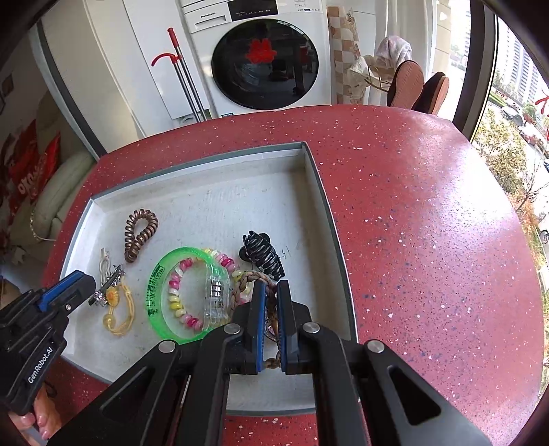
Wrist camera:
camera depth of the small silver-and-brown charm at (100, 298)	15.7cm
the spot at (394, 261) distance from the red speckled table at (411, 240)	3.0cm
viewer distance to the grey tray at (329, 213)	14.0cm
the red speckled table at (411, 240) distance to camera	15.5cm
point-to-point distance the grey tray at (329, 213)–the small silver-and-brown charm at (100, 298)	22.8cm
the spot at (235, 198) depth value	20.3cm
